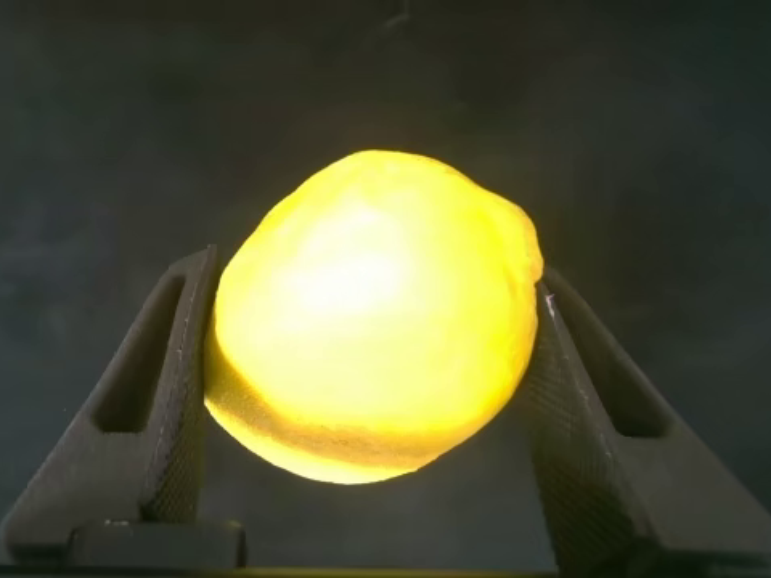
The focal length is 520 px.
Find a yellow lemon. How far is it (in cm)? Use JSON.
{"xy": [375, 326], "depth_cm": 9.4}
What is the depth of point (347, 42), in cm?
19.8
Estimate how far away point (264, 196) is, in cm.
22.2
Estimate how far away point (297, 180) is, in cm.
21.9
